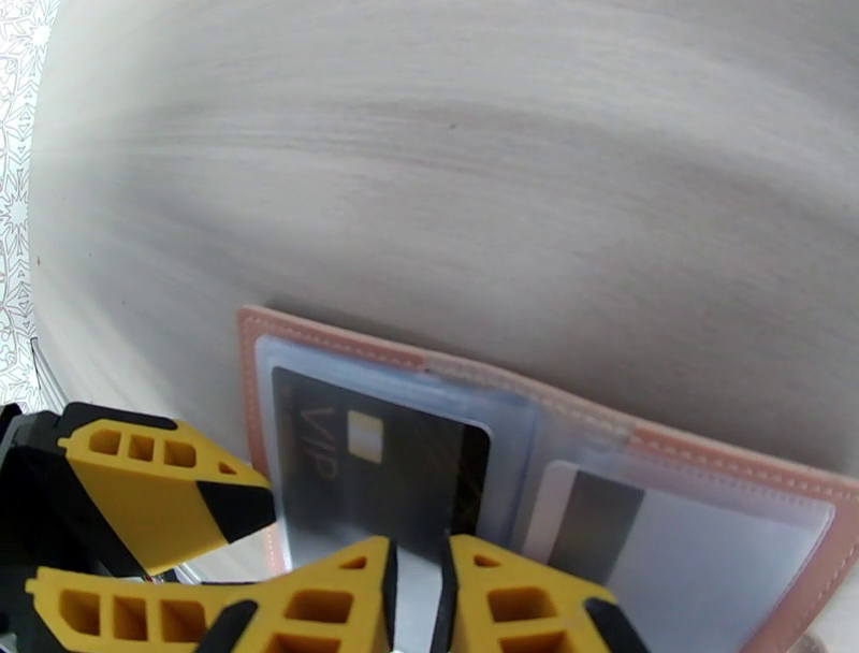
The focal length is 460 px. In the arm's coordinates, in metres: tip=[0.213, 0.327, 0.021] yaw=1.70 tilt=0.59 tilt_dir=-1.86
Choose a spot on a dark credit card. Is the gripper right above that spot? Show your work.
Dark credit card: at (370, 465)
Where the gripper would land: (444, 550)
Gap right in the picture ≈ -0.018 m
Gap up in the picture ≈ 0.017 m
Picture right, in the arm's axes = (cos(yaw), sin(yaw)) = (cos(1.70), sin(1.70)) = (-0.129, 0.992)
Picture up, in the arm's axes = (-sin(yaw), cos(yaw)) = (-0.992, -0.129)
Move = gap right * picture right + gap up * picture up = -0.018 * (-0.129, 0.992) + 0.017 * (-0.992, -0.129) = (-0.015, -0.020) m
Goal = tip + move = (0.213, 0.327) + (-0.015, -0.020) = (0.198, 0.307) m
Length of the move = sqrt((-0.015)^2 + (-0.020)^2) = 0.025 m
Lined up (within 0.02 m)? 0.025 >= 0.02, so no
